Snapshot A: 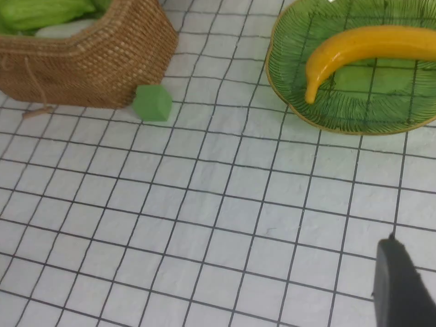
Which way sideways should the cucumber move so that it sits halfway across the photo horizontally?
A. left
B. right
B
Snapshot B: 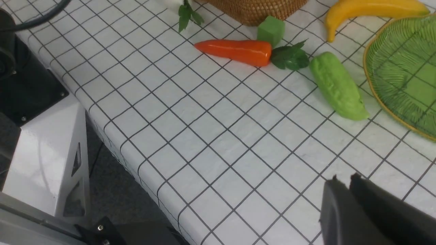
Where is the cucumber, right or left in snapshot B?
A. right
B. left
A
